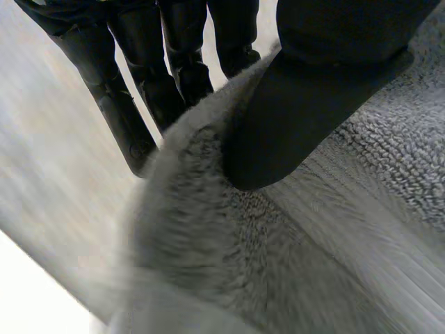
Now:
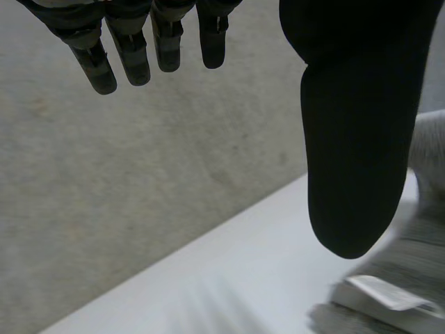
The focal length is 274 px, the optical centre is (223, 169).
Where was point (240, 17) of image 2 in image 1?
out of view
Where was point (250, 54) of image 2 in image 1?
out of view
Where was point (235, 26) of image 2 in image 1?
out of view
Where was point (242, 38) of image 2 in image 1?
out of view
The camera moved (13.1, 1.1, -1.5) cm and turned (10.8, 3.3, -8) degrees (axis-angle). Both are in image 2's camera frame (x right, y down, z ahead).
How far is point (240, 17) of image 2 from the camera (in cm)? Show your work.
Match in image 1: out of view, so can't triangulate
Depth: about 68.7 cm
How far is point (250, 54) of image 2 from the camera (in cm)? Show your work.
Match in image 1: out of view, so can't triangulate
Depth: about 69.6 cm
